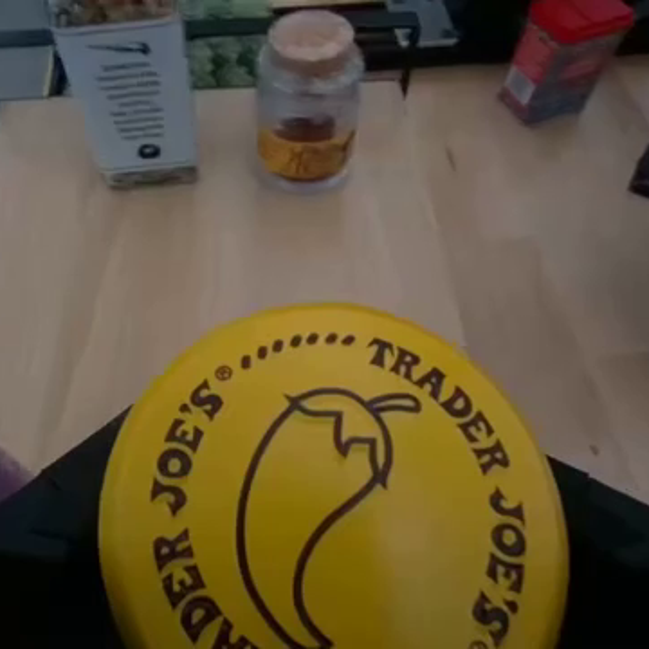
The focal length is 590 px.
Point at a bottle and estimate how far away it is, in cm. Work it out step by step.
Position in the image: (309, 54)
Edges: (258, 100), (357, 100)
Span in pixels = 357 − 258 = 99 px
Real span ≈ 3.7 cm
Distance = focal length × real span / span in pixels = 590 × 3.7 / 99 = 22.1 cm
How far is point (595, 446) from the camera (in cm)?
32.3
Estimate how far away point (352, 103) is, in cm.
22.0
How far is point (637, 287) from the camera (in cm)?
37.5
